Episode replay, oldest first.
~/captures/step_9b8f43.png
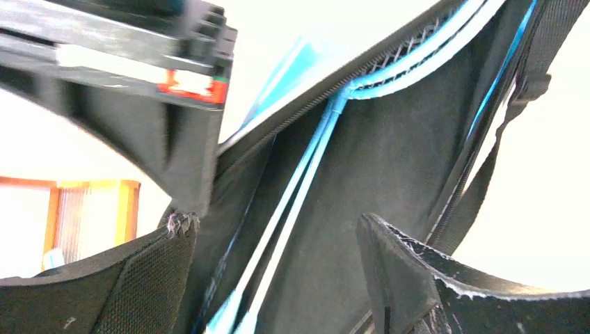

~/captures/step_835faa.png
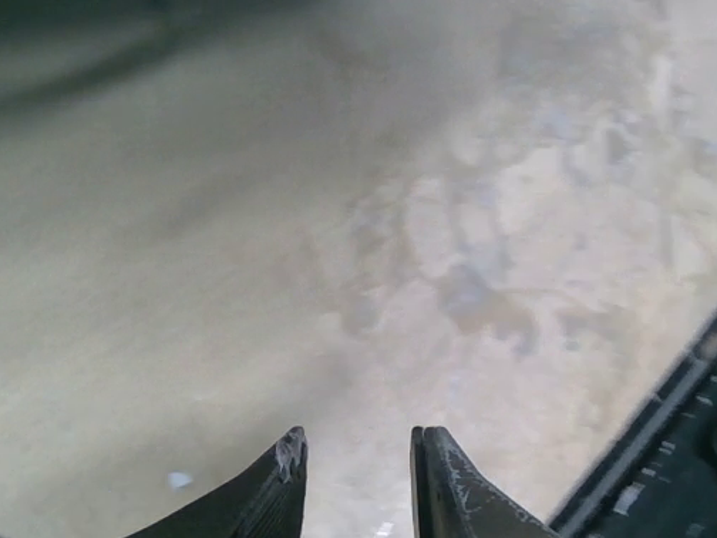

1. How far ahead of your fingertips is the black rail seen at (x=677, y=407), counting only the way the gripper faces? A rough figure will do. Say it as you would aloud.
eight centimetres
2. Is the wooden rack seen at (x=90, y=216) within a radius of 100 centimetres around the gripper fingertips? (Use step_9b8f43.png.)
yes
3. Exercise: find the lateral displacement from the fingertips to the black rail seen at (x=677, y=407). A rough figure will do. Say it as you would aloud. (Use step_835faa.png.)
thirteen centimetres right
